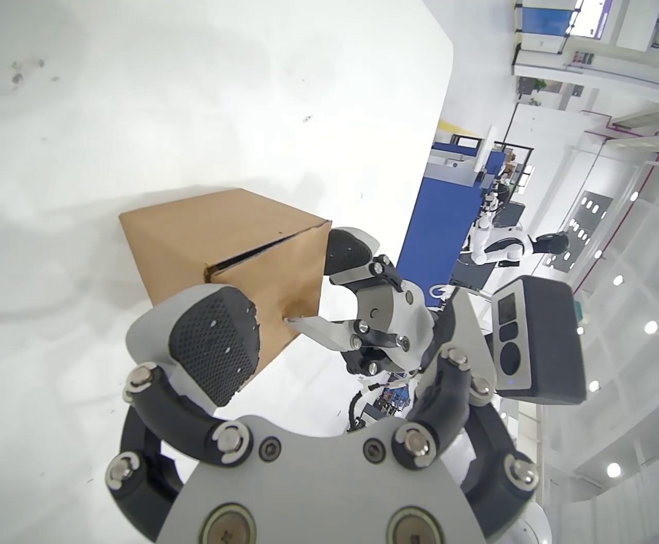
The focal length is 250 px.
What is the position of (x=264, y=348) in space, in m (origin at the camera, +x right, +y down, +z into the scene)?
(-0.033, 0.041, 0.145)

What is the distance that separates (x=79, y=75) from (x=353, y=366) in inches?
8.35

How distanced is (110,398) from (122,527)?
17.3 centimetres

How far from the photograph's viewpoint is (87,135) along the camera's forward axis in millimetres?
102

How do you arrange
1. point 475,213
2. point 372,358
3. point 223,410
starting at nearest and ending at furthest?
point 372,358 < point 223,410 < point 475,213

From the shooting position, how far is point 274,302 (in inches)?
5.34

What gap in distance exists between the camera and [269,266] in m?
0.120

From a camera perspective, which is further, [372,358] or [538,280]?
[372,358]

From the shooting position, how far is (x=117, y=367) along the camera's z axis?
15.6cm

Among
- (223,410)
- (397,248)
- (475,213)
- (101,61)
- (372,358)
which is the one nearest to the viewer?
(101,61)

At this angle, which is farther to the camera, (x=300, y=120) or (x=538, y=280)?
(x=300, y=120)

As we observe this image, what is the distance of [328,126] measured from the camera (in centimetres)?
23.6

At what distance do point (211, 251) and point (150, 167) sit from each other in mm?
70

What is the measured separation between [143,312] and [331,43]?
254mm

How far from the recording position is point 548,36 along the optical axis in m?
4.159

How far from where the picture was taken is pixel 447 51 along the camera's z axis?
391mm

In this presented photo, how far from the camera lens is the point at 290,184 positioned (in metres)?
0.225

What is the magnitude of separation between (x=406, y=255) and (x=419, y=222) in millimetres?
174

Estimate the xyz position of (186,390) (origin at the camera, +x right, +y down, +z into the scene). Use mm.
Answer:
(-44, 36, 78)

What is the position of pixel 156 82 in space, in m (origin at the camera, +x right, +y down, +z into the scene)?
(-0.082, -0.097, 0.115)

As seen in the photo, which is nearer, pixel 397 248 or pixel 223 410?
pixel 223 410

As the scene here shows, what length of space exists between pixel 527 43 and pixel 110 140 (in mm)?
8085

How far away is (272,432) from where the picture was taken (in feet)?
0.202
